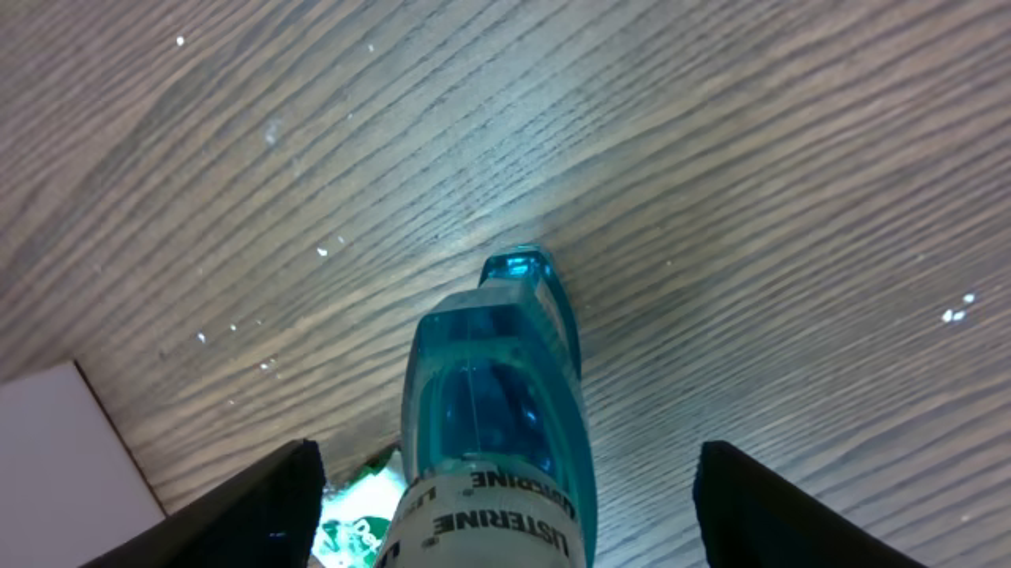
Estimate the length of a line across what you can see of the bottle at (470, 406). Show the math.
Physical span ≈ 3.2 cm
Edge pixels: (403, 406), (582, 406)
Span in the image = 582 - 403 = 179 px
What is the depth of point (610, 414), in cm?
23.0
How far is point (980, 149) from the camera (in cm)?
19.7
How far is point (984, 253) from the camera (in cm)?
20.3
